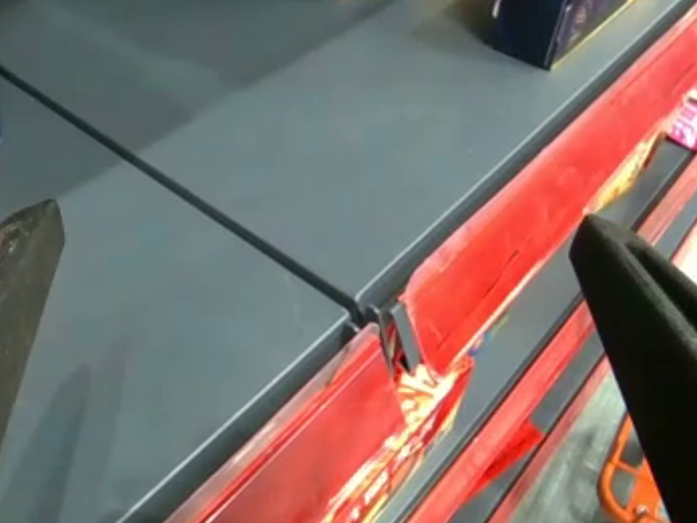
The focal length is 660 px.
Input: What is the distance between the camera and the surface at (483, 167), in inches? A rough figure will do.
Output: ~12in
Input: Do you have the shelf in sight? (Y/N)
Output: Y
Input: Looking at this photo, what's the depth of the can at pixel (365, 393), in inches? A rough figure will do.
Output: I don't see a can.
